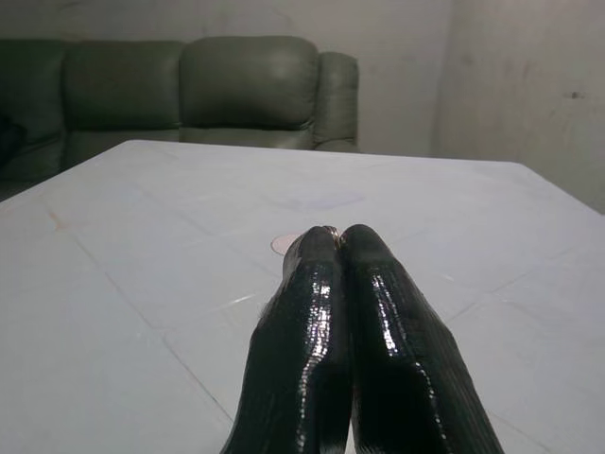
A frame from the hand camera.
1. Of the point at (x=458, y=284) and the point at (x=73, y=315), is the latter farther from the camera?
nope
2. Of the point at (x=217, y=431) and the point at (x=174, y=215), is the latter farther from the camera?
yep
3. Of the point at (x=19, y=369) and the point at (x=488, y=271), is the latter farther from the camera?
yep
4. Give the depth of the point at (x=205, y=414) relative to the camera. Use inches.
approx. 8.3 inches
